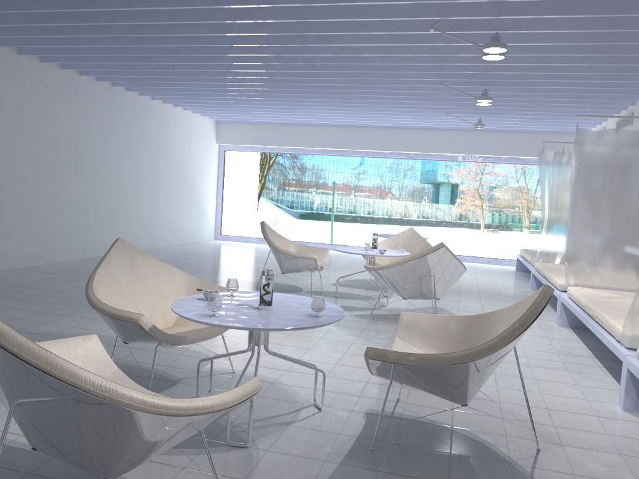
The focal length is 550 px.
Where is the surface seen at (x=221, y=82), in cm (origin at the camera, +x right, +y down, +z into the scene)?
(-127, -204, 718)

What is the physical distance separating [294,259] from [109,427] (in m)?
4.28

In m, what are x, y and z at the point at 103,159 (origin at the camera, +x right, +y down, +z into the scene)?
(-3.09, -1.15, 7.91)

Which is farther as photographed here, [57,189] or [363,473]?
[57,189]

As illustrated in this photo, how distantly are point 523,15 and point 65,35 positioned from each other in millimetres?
4137

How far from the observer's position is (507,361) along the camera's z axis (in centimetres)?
392

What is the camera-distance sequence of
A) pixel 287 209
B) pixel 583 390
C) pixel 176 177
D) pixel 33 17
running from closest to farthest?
pixel 583 390, pixel 33 17, pixel 176 177, pixel 287 209

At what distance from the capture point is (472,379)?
2281 millimetres

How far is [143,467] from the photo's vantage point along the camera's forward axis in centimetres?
213

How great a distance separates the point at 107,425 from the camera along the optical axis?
148 cm

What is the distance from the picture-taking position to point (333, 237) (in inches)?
502

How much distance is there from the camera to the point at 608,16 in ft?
13.6

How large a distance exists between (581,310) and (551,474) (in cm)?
245

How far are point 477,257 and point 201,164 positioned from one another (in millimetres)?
5595

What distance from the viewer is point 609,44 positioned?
4771 millimetres

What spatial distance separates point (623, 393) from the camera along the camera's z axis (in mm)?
3095

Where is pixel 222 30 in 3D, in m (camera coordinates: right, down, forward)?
(-0.86, -1.86, 4.91)

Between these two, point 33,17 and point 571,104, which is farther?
point 571,104

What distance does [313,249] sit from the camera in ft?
21.4

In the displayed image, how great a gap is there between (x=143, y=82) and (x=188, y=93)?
3.44 feet

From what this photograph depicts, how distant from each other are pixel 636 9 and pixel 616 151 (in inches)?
62.3

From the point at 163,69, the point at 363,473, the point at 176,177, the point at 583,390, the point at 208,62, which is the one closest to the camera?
the point at 363,473

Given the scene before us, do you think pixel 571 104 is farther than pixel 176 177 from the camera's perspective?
No
